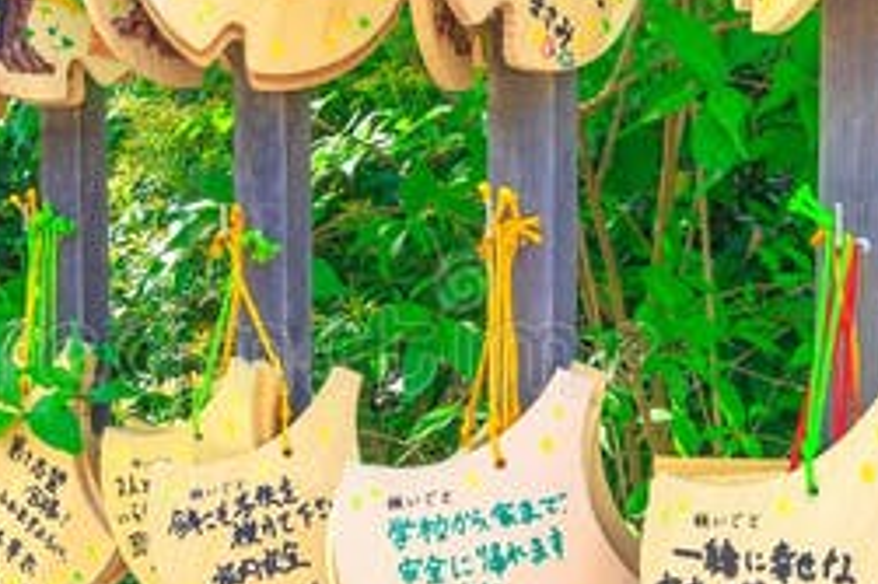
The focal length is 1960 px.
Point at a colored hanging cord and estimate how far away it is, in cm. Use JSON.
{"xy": [498, 316], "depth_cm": 62.2}
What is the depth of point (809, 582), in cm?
53.0
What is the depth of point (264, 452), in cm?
67.9
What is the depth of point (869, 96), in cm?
54.7
